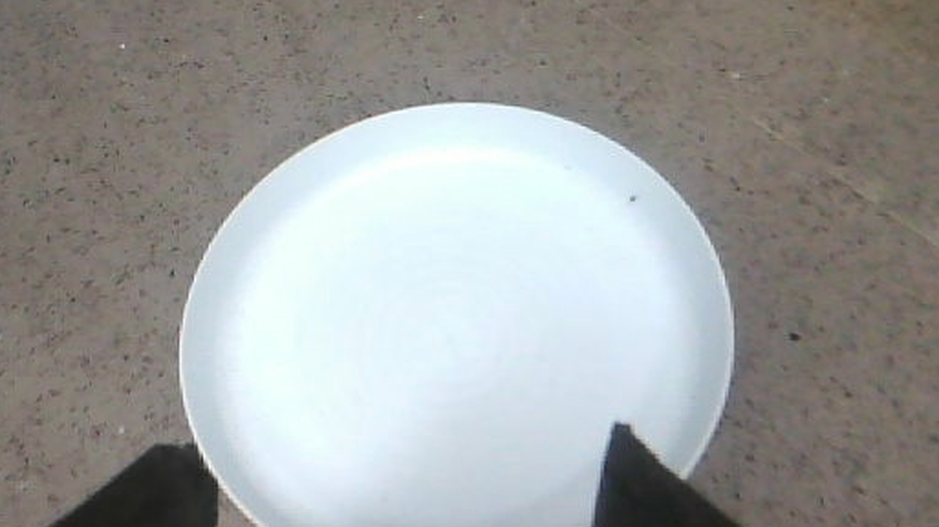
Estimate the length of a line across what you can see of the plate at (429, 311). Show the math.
Actual size ~ 18.3 cm
Edge pixels: (247, 517), (656, 173)
Size in the image = sqrt((656 - 247)**2 + (517 - 173)**2) = 534 px
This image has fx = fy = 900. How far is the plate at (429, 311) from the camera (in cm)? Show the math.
Depth = focal length * actual size / size in the image = 900 * 18.3 / 534 = 30.8 cm
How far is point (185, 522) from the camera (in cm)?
10.9
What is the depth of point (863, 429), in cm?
28.8
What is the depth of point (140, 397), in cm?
32.4
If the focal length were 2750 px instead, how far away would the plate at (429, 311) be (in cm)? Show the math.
Depth = focal length * actual size / size in the image = 2750 * 18.3 / 534 = 94.2 cm
